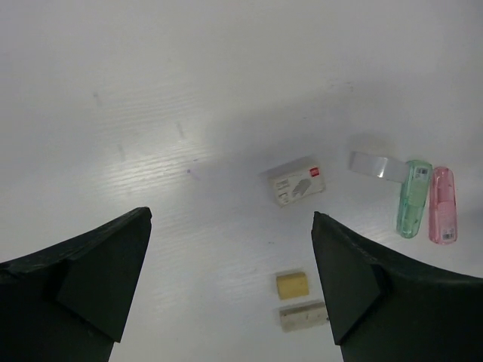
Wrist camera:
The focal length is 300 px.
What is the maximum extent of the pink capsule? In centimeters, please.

It's 8.5 centimetres long.

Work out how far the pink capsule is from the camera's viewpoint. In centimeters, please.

Estimated at 32.1 centimetres.

